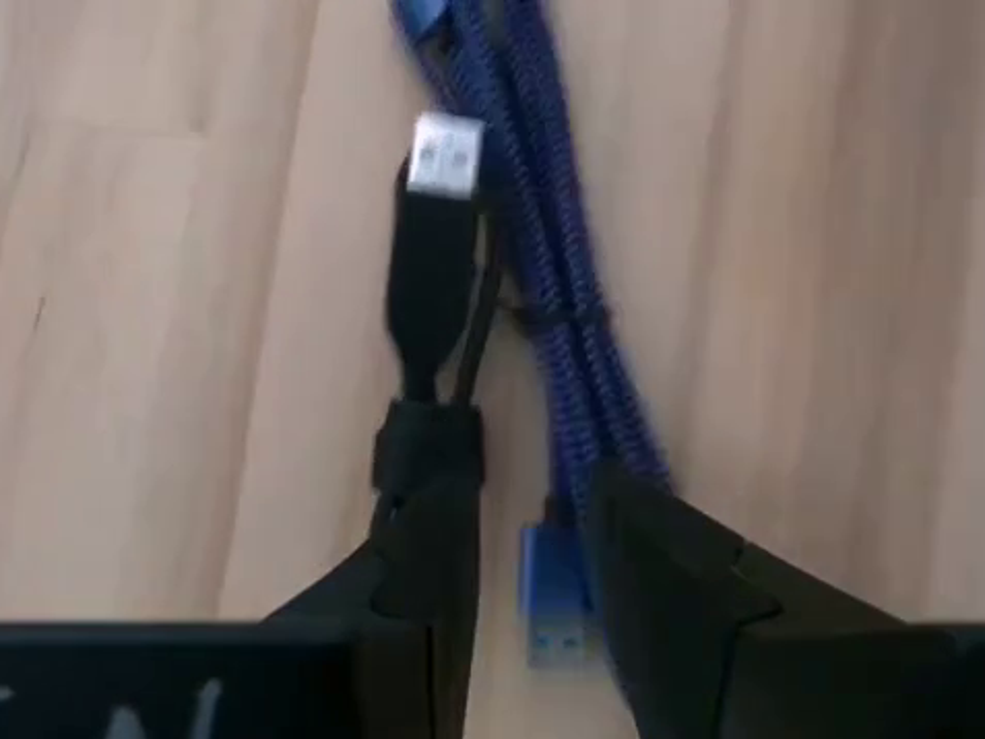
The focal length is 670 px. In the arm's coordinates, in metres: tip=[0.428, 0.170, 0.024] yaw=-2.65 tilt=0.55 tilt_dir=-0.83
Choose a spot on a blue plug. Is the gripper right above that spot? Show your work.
Blue plug: at (558, 618)
Spot straight below the gripper: (545, 495)
Offset right in the picture ≈ 0.002 m
Offset up in the picture ≈ -0.024 m
Picture right, in the arm's axes = (cos(yaw), sin(yaw)) = (cos(-2.65), sin(-2.65)) = (-0.882, -0.472)
Picture up, in the arm's axes = (-sin(yaw), cos(yaw)) = (0.472, -0.882)
Move = offset right × picture right + offset up × picture up = 0.002 × (-0.882, -0.472) + (-0.024) × (0.472, -0.882) = (-0.013, 0.020) m
New position = tip + move = (0.428, 0.170) + (-0.013, 0.020) = (0.415, 0.190) m
Length of the move = √((-0.013)² + 0.020²) = 0.024 m
Lined up (within 0.02 m)? 0.024 ≥ 0.02, so no
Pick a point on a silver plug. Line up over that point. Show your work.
Silver plug: at (436, 228)
Spot straight below the gripper: (545, 495)
Offset right in the picture ≈ -0.018 m
Offset up in the picture ≈ 0.048 m
Picture right, in the arm's axes = (cos(yaw), sin(yaw)) = (cos(-2.65), sin(-2.65)) = (-0.882, -0.472)
Picture up, in the arm's axes = (-sin(yaw), cos(yaw)) = (0.472, -0.882)
Move = offset right × picture right + offset up × picture up = -0.018 × (-0.882, -0.472) + 0.048 × (0.472, -0.882) = (0.039, -0.034) m
New position = tip + move = (0.428, 0.170) + (0.039, -0.034) = (0.467, 0.136) m
Length of the move = √(0.039² + (-0.034)²) = 0.052 m
Lined up to begin with (within 0.02 m)? 0.052 ≥ 0.02, so no
